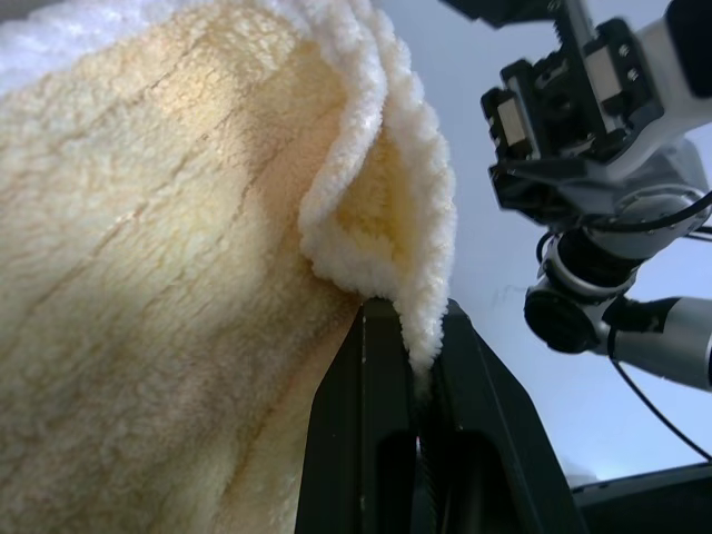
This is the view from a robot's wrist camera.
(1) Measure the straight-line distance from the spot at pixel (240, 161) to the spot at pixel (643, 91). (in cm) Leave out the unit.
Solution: 15.0
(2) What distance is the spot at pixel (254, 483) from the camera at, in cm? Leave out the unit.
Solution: 8.5
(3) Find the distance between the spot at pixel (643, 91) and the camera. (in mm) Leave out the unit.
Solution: 155
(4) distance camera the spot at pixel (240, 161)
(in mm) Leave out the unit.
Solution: 86
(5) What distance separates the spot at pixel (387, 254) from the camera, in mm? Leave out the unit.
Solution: 82
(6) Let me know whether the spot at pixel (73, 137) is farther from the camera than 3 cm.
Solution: yes
